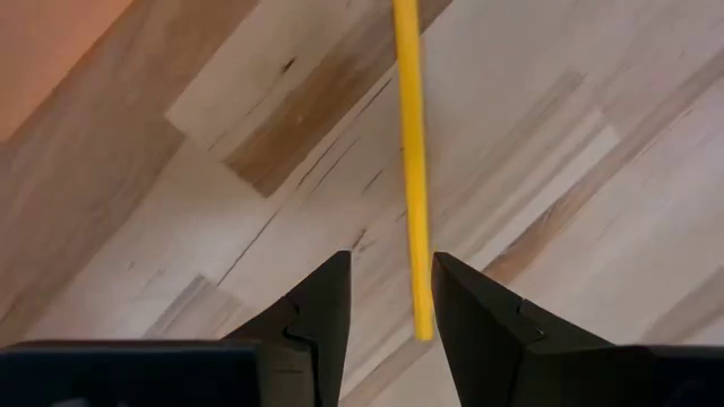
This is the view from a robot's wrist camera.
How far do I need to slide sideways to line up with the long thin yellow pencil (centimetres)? right 0.5
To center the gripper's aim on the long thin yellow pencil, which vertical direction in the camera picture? up
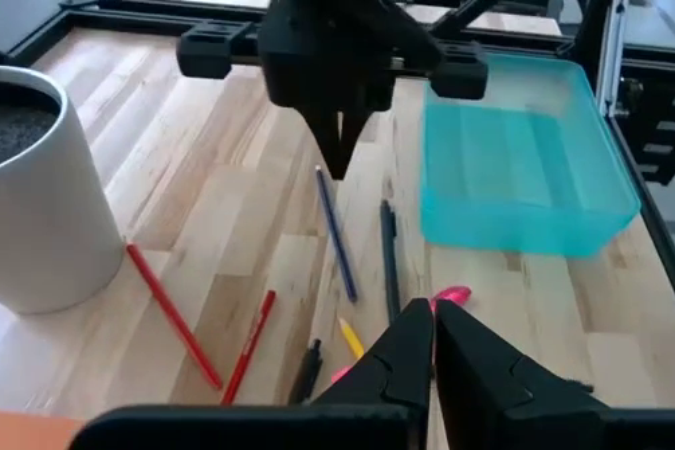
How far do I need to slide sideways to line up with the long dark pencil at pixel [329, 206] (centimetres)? left 7.9
